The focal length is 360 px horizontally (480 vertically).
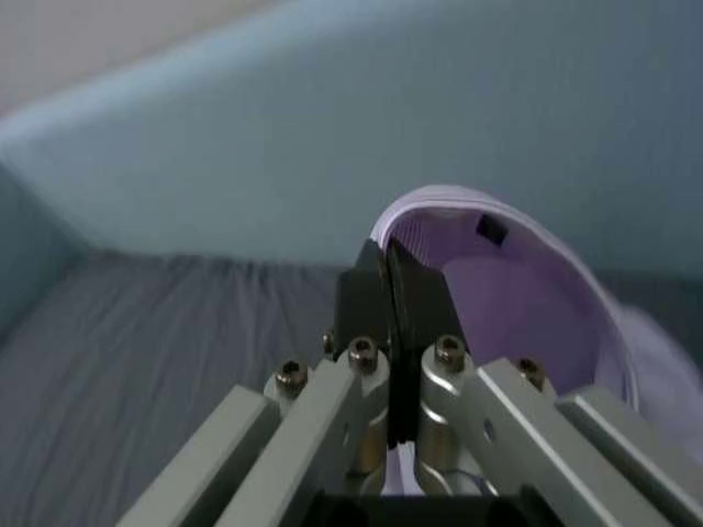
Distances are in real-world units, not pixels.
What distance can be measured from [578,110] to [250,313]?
0.591 metres

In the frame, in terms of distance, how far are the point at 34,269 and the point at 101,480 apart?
2.434 ft

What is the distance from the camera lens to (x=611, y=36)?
1.219ft

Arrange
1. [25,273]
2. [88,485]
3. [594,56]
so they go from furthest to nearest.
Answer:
[25,273]
[88,485]
[594,56]

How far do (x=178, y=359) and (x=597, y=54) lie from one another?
0.748 m

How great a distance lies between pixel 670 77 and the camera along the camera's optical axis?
0.373 meters

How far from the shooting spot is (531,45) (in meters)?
0.403

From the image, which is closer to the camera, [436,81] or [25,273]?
[436,81]

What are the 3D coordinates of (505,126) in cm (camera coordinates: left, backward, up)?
(-20.7, -46.7, 13.7)

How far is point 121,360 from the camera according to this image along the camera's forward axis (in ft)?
2.469

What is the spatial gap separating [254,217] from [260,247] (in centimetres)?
6.7

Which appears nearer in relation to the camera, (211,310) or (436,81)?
(436,81)

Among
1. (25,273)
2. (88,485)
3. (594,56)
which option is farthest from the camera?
(25,273)

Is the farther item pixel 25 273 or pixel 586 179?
pixel 25 273

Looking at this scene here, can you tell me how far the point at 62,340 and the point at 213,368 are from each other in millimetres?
499

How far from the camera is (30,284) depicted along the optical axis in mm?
1037

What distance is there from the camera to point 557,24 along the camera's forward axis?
38.3cm

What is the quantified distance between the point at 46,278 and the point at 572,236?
1359 millimetres

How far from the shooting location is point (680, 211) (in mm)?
441

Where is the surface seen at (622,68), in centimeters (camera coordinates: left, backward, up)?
(-29.7, -38.3, 16.0)

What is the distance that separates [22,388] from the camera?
79.9cm

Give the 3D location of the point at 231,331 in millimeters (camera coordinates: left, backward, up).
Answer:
(230, -701, -96)

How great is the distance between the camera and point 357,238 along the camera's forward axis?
0.677 m
